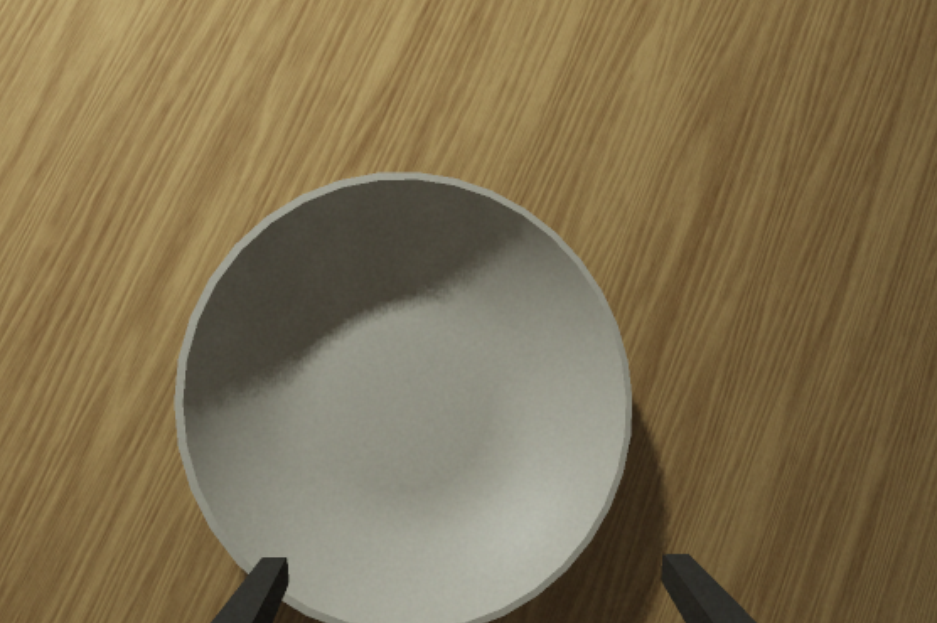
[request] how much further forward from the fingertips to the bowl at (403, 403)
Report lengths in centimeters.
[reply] The remaining forward travel before the fingers are even with the bowl at (403, 403) is 14.5 centimeters.
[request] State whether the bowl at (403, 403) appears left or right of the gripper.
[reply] Relative to the end effector, the bowl at (403, 403) falls on the left.
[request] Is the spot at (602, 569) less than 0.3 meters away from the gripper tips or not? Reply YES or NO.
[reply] YES.
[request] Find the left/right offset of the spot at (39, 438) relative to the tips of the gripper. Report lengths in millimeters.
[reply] The left-right offset of the spot at (39, 438) with respect to the end effector is 168 millimeters to the left.
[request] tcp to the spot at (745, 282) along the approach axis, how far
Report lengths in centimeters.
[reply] The spot at (745, 282) lies ahead of the gripper tips, along the gripper axis, by 21.1 centimeters.
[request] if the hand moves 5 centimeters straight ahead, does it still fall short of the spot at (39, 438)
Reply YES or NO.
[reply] YES.
